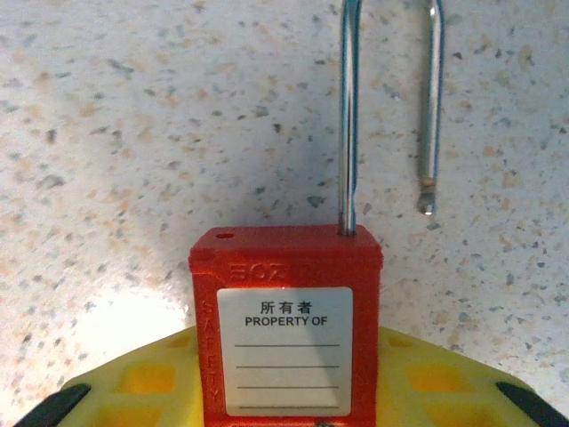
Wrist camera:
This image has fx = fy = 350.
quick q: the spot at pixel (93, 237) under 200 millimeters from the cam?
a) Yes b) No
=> a
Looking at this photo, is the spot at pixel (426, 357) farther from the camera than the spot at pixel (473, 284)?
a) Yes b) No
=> b
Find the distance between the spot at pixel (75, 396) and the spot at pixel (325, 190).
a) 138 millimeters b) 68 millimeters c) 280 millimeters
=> b
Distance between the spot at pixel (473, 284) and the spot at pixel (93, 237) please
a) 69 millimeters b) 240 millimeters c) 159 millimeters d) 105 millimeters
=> d
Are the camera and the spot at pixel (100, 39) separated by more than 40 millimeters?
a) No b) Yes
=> b
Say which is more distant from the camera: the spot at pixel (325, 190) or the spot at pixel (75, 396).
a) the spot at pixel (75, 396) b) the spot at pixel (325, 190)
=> b
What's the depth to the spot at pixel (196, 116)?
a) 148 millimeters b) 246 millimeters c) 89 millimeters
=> c
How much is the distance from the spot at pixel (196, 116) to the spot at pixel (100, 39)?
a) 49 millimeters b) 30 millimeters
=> b
